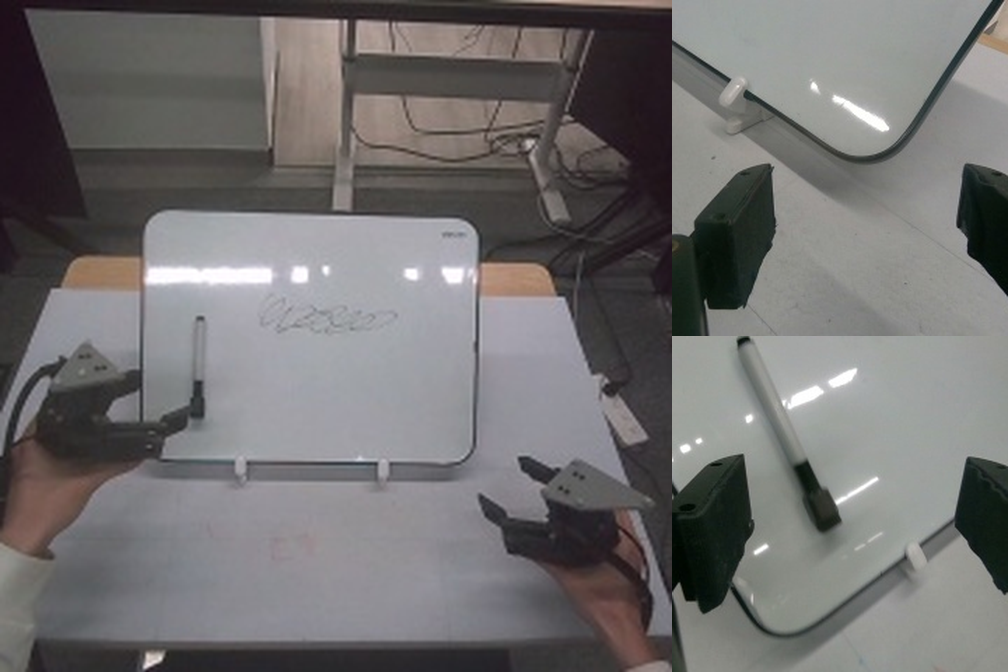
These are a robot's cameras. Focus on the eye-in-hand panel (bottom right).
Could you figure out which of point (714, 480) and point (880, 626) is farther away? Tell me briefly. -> It's point (880, 626).
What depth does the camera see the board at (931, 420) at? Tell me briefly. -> 0.233m from the camera.
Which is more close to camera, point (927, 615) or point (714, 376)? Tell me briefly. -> Should be point (714, 376).
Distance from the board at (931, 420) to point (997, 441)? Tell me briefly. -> Roughly 0.075m in a straight line.
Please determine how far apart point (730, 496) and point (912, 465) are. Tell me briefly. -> Somewhere around 0.161m.
